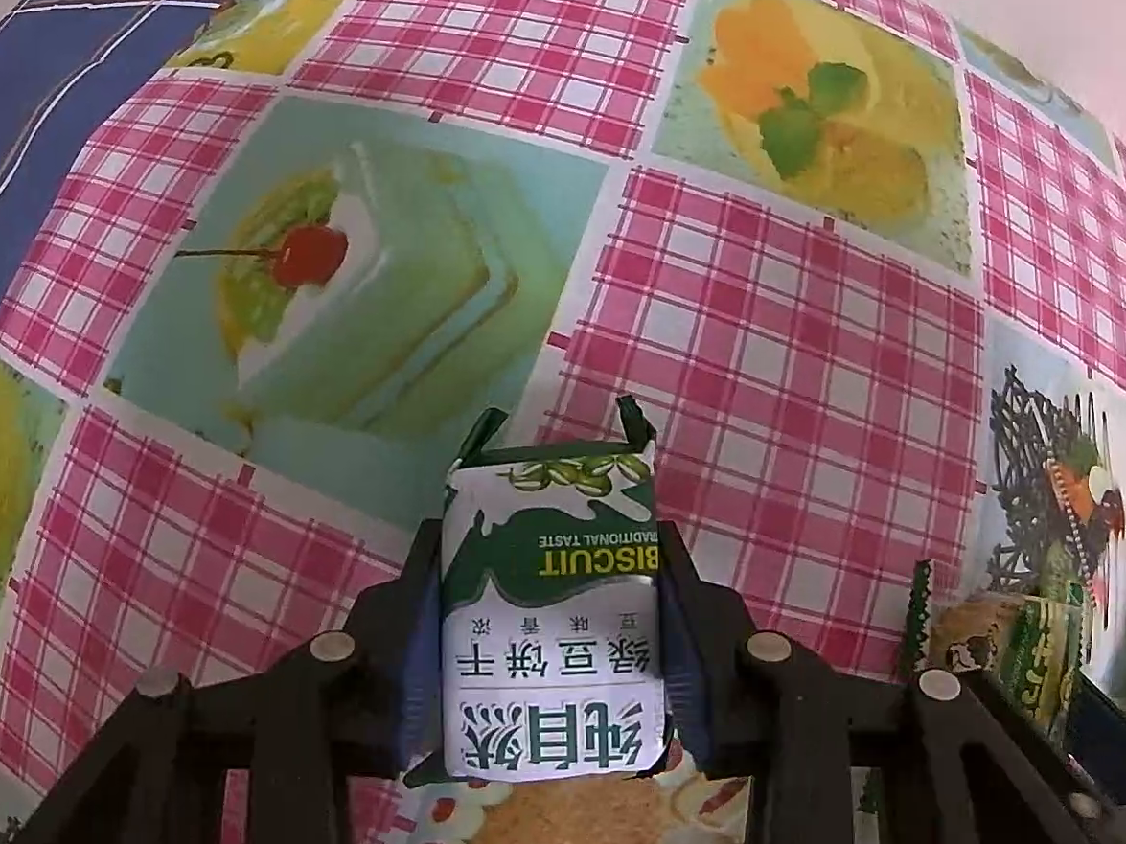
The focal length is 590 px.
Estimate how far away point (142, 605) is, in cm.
11.7
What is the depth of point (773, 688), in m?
0.068
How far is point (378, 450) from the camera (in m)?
0.134
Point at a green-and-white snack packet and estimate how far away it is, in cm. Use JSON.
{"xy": [547, 557], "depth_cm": 10.0}
